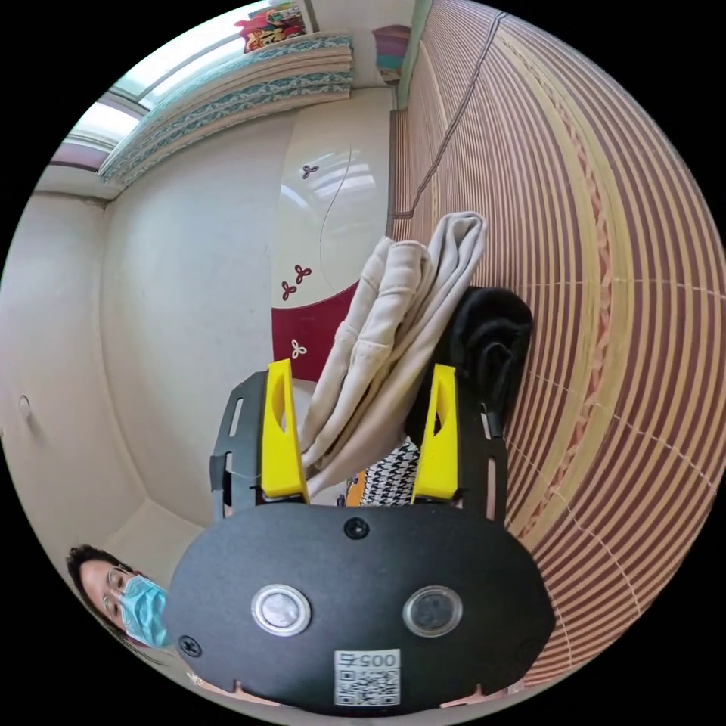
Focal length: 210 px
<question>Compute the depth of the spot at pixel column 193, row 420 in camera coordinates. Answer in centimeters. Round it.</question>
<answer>Depth: 132 cm.</answer>
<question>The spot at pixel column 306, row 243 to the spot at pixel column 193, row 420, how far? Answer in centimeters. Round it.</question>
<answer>I'd say 151 cm.</answer>
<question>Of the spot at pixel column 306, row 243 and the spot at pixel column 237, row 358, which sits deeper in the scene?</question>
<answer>The spot at pixel column 237, row 358 sits farther back.</answer>
